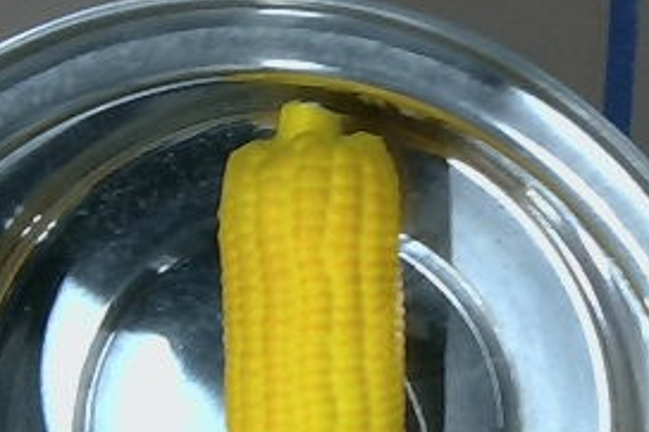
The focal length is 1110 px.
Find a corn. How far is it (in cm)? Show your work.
Location: (313, 192)
Opposite edges: (227, 418), (401, 414)
Size in pixels = √((401 - 227)² + (418 - 414)²) = 174 px
Real size ≈ 4.5 cm
Distance from the camera = focal length × real size / size in pixels = 1110 × 4.5 / 174 = 28.7 cm
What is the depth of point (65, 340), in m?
0.334
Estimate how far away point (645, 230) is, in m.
0.248
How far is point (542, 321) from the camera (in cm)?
33.8
